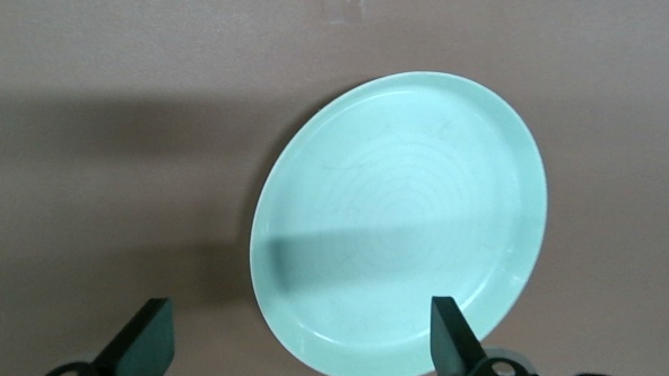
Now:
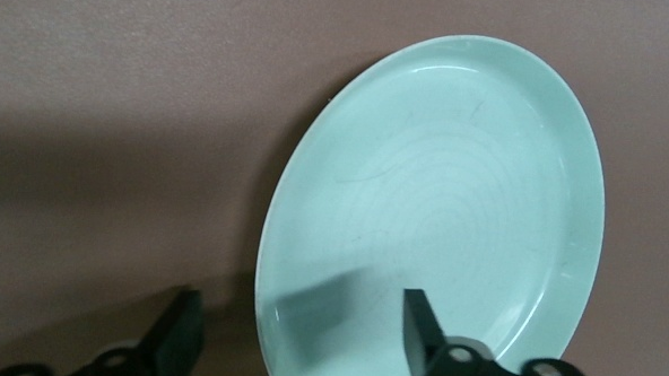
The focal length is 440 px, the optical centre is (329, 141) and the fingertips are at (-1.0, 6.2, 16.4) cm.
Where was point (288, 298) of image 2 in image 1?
[276, 242]
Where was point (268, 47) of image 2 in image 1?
[283, 66]
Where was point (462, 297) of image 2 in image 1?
[416, 271]
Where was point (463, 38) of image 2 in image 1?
[436, 75]
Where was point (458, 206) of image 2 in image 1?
[420, 199]
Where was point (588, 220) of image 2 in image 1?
[531, 229]
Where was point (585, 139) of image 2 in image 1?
[535, 165]
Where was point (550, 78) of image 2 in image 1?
[509, 113]
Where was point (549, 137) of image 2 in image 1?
[505, 155]
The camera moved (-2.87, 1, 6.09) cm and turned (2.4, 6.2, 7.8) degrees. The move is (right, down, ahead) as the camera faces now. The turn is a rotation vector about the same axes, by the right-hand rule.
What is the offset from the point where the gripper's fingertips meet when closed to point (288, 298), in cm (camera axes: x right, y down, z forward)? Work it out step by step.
In image 1: (276, 242)
Lens distortion: small
With the camera's turn undone = (276, 242) rotated by (-2.4, -6.2, -7.8) degrees = (242, 273)
Disparity in x = 242 - 288 = -46 px
Pixels from centre = 242 - 329 = -87 px
Depth = (focal length × move right - pixels from centre × move ahead) / disparity = (440 × (-2.87) - (-87) × 6.09) / (-46) = (-1262.8 - (-529.83)) / (-46) = -732.97 / (-46) = 15.9 cm
Right of the camera = (x - centre x) × depth / focal length = (288 - 329) × 15.9 / 440 = -1.5 cm
Down from the camera = (y - centre y) × depth / focal length = (298 - 141) × 15.9 / 440 = 5.7 cm
Offset = (right, down, depth) - fingertips = (-1.5, 5.7, 15.9) - (-1.0, 6.2, 16.4) = (-0.5, -0.5, -0.5) cm
Is that point where the fingertips would close? yes
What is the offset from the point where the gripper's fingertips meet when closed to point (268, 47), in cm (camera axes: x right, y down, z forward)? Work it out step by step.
In image 1: (283, 66)
Lens distortion: small
With the camera's turn undone = (283, 66) rotated by (-2.4, -6.2, -7.8) degrees = (226, 94)
Disparity in y = 94 - 47 = 47 px
Pixels from centre = 94 - 141 = -47 px
Depth = (focal length × move down - pixels from centre × move ahead) / disparity = (440 × 1 - (-47) × 6.09) / 47 = (440 - (-286.23)) / 47 = 726.23 / 47 = 15.5 cm
Right of the camera = (x - centre x) × depth / focal length = (268 - 329) × 15.5 / 440 = -2.1 cm
Down from the camera = (y - centre y) × depth / focal length = (47 - 141) × 15.5 / 440 = -3.3 cm
Offset = (right, down, depth) - fingertips = (-2.1, -3.3, 15.5) - (-1.0, 6.2, 16.4) = (-1.1, -9.5, -0.9) cm
Is that point where the fingertips would close? no
